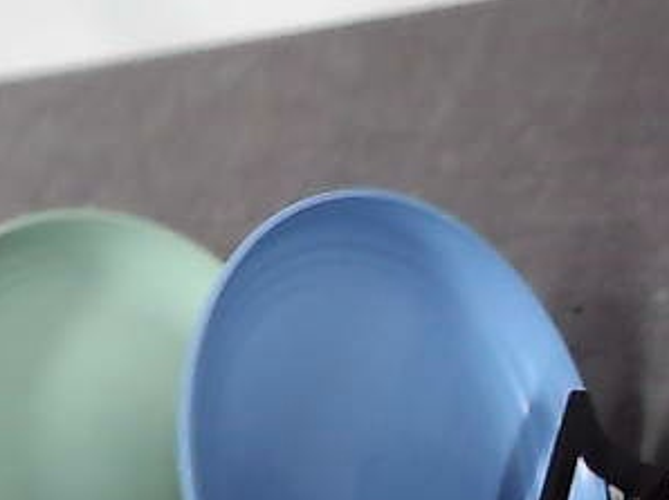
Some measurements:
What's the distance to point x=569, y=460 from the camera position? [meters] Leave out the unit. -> 0.36
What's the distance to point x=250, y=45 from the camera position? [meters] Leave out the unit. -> 0.81
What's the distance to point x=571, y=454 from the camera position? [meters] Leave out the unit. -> 0.37
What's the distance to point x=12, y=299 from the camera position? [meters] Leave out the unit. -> 0.43
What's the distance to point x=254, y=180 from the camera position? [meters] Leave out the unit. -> 0.68
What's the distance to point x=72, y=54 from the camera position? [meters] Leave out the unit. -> 0.89
